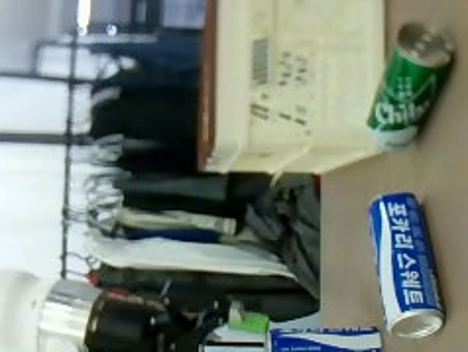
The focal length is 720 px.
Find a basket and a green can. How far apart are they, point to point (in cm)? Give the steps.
Basket: at (293, 34), depth ≈ 81.0 cm
Green can: at (419, 63), depth ≈ 60.8 cm
Gap across the image ≈ 11.6 cm
Depth gap = 81.0 - 60.8 = 20.2 cm
Distance = √(gap across the image² + depth gap²) = √(11.6² + 20.2²) = 23.3 cm
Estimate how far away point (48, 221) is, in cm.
238.2
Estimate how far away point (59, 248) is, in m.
2.403
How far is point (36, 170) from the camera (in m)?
2.349
